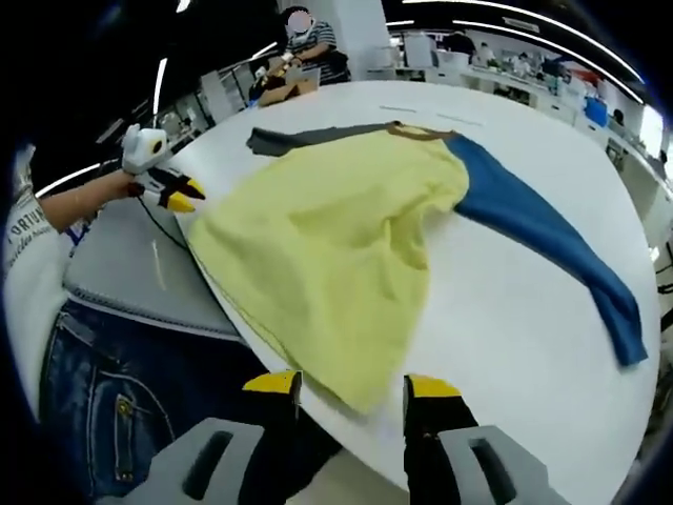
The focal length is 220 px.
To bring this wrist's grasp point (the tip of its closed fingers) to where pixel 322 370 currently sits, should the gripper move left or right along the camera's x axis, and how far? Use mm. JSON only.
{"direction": "left", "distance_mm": 30}

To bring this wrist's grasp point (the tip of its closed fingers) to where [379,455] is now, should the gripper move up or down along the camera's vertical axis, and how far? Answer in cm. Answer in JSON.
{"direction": "down", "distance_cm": 6.3}

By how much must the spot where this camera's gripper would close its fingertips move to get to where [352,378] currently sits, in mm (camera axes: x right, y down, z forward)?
(-8, 17, 11)

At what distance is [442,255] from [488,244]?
52 mm

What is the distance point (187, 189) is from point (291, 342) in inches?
12.56

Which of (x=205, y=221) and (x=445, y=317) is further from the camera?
(x=205, y=221)

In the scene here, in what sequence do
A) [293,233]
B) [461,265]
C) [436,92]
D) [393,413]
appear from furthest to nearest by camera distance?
[436,92] → [293,233] → [461,265] → [393,413]

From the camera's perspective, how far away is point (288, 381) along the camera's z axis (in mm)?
89

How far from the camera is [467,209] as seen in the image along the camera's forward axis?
0.695ft

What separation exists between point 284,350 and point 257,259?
0.106m

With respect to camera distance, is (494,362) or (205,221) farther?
(205,221)

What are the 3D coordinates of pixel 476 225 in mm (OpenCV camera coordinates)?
(132, -47, 199)

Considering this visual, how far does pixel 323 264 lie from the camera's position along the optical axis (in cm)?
20.2

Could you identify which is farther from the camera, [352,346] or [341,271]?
[341,271]

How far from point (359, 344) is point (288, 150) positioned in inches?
16.07

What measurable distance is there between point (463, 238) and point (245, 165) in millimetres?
451

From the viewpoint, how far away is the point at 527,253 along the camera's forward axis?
0.551 feet

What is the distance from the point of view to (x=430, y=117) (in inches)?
16.02

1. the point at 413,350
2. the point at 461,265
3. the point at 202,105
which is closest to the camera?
the point at 413,350

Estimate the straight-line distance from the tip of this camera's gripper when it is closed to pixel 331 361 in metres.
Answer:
0.031

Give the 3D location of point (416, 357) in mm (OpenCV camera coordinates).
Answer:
(48, 60, 142)

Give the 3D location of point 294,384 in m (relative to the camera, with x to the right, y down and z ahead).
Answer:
(-0.024, 0.050, 0.088)

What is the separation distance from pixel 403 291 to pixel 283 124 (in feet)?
2.194

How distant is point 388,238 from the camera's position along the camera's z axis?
20.6 cm

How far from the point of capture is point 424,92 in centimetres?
60.5

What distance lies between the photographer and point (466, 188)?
226mm

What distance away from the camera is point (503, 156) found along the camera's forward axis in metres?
0.273
